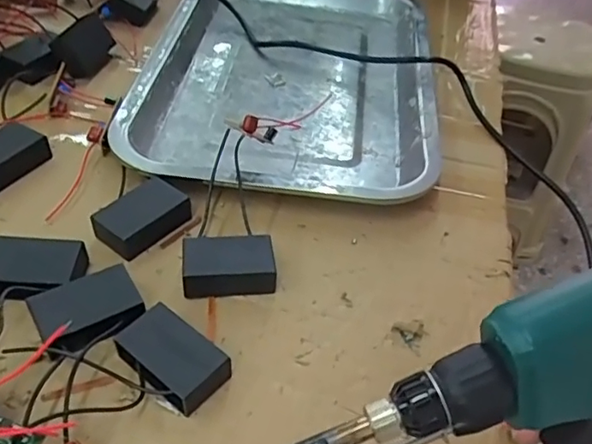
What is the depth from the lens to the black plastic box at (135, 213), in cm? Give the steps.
Edges: (103, 243), (180, 191)
Physical size parallel to the image plane ≈ 5.3 cm
Apparent size = sqrt((180 - 103)^2 + (243 - 191)^2) = 93 px
Focal length ≈ 570 px
Depth = focal length * physical size / apparent size = 570 * 5.3 / 93 = 32.5 cm
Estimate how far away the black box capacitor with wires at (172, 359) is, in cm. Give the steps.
Edges: (135, 320), (213, 393)
Physical size parallel to the image plane ≈ 5.0 cm
Apparent size = sqrt((213 - 135)^2 + (393 - 320)^2) = 107 px
Depth = focal length * physical size / apparent size = 570 * 5.0 / 107 = 26.6 cm
